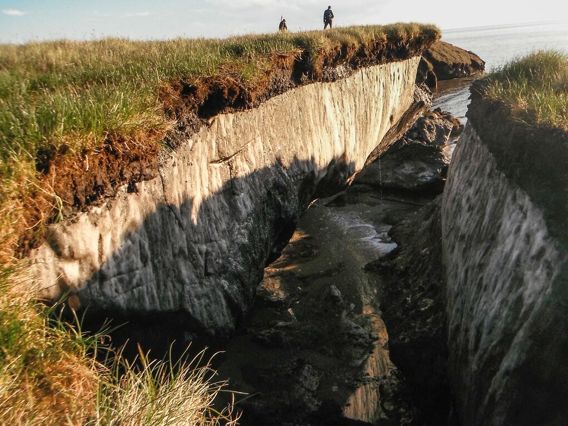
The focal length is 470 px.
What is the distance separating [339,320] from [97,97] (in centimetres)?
457

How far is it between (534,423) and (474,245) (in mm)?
2287

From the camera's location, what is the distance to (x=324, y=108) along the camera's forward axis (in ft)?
37.0

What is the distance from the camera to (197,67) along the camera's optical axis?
22.6 feet

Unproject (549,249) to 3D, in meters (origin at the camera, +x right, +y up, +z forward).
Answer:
(2.35, -0.32, 4.02)

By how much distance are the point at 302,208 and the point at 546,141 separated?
6172mm

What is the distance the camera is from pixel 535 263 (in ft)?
13.7

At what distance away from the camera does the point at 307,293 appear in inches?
313

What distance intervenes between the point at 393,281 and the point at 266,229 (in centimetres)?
241

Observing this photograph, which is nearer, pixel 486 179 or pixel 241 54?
pixel 486 179

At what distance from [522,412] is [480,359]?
28.3 inches

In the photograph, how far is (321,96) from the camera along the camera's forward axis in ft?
36.2

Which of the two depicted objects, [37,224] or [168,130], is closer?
[37,224]

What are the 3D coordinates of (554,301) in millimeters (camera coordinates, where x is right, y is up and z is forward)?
(2251, -736, 3791)

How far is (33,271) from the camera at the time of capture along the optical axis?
414 centimetres

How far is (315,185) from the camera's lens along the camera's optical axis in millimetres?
11208

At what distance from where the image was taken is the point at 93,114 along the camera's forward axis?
4752 millimetres

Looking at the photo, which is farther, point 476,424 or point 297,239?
point 297,239

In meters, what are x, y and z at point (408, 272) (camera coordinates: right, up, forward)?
(2.15, -1.03, 7.97)

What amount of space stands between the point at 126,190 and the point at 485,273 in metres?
4.07

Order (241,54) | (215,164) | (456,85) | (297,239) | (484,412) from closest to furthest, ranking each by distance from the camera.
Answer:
(484,412) → (215,164) → (241,54) → (297,239) → (456,85)

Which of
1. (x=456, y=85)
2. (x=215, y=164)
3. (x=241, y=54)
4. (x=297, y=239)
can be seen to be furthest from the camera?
(x=456, y=85)

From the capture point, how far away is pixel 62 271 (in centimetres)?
448
